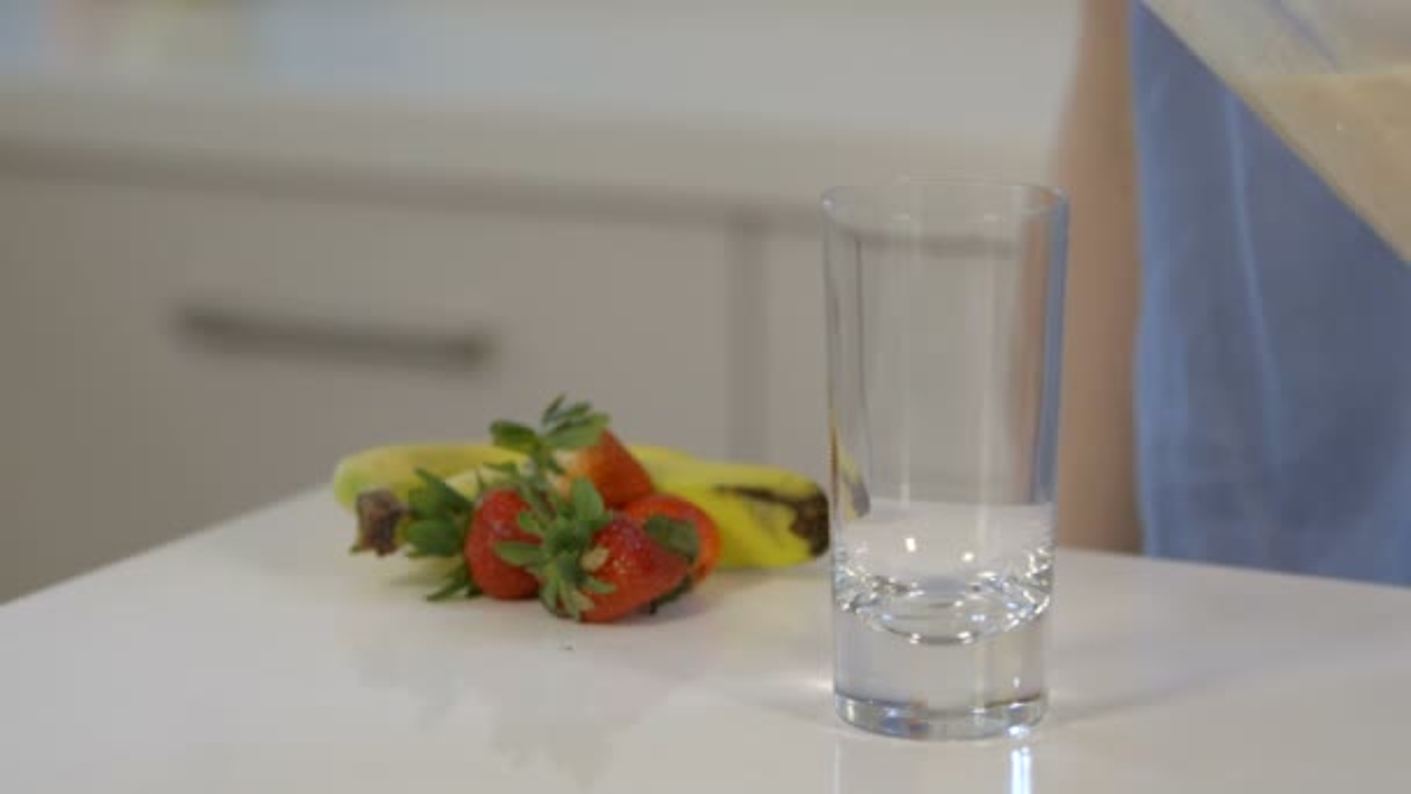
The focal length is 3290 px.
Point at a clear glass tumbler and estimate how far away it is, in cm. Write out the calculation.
Pixel: (941, 451)
Edges: (941, 734), (945, 182)
Span in pixels = √((945 - 941)² + (734 - 182)²) = 552 px
Actual span ≈ 14.5 cm
Distance = focal length × actual span / span in pixels = 3290 × 14.5 / 552 = 86.4 cm
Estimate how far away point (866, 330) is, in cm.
85.8
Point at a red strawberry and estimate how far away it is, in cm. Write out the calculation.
Pixel: (493, 535)
Edges: (495, 491), (504, 597)
Span in pixels = √((504 - 495)² + (597 - 491)²) = 106 px
Actual span ≈ 3.2 cm
Distance = focal length × actual span / span in pixels = 3290 × 3.2 / 106 = 99.3 cm
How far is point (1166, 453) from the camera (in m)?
1.25
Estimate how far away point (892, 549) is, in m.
0.88
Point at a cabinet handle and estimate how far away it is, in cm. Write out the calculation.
Pixel: (335, 335)
Edges: (177, 319), (493, 347)
Span in pixels = √((493 - 177)² + (347 - 319)²) = 317 px
Actual span ≈ 19.4 cm
Distance = focal length × actual span / span in pixels = 3290 × 19.4 / 317 = 201.3 cm
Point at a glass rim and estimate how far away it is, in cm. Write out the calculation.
Pixel: (948, 182)
Edges: (825, 191), (1066, 193)
Span in pixels = √((1066 - 825)² + (193 - 191)²) = 241 px
Actual span ≈ 6.4 cm
Distance = focal length × actual span / span in pixels = 3290 × 6.4 / 241 = 87.4 cm
